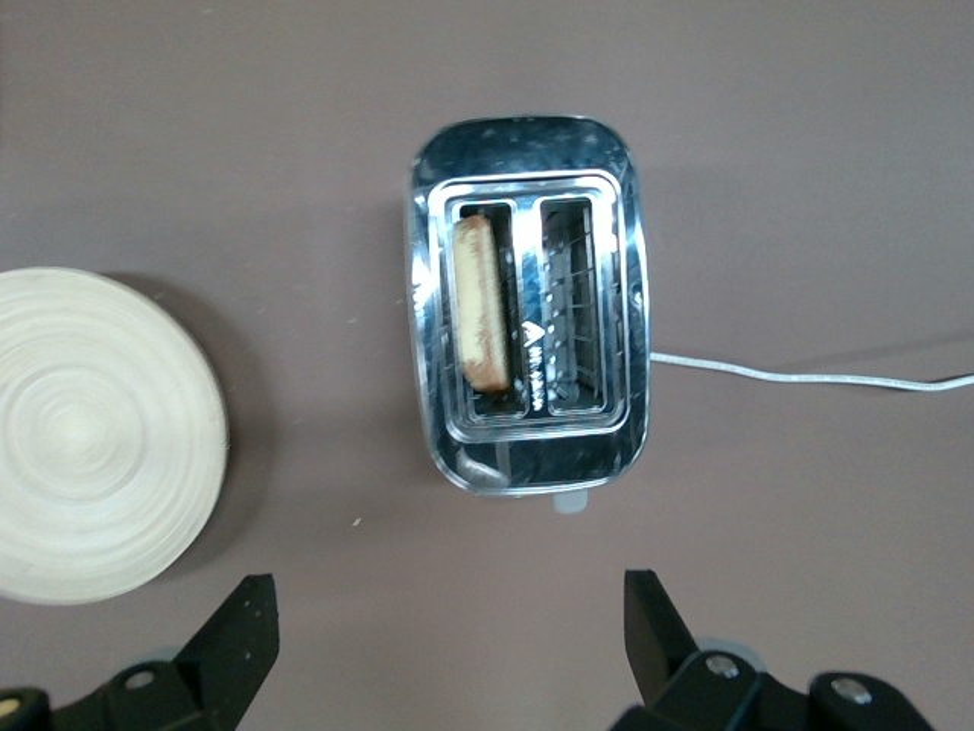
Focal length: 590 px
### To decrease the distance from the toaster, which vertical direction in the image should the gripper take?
Up.

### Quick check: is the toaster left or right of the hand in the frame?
Right.

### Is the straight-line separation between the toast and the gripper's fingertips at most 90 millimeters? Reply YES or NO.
NO.

